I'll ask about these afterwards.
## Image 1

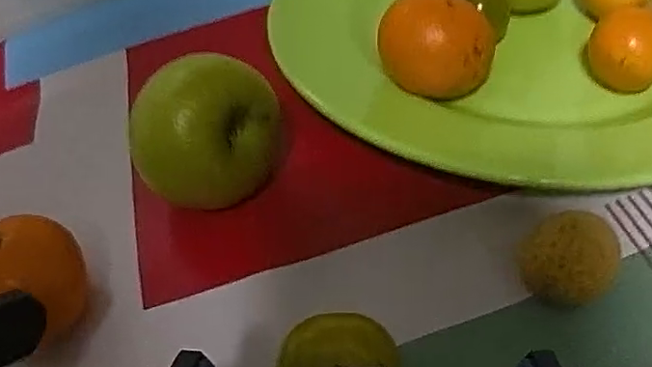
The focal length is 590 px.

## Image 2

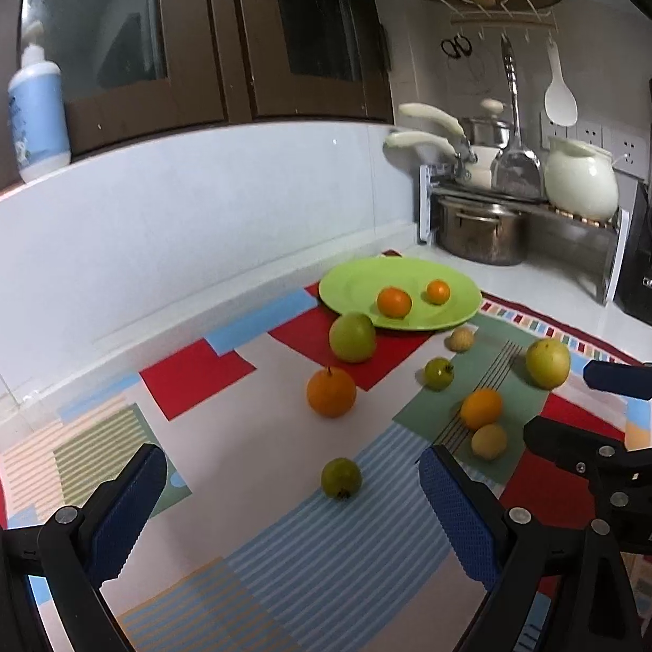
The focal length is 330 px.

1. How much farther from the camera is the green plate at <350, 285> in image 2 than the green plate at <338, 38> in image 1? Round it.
22 cm
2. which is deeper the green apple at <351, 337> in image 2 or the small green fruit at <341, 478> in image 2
The green apple
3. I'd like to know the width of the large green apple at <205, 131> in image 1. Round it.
5 cm
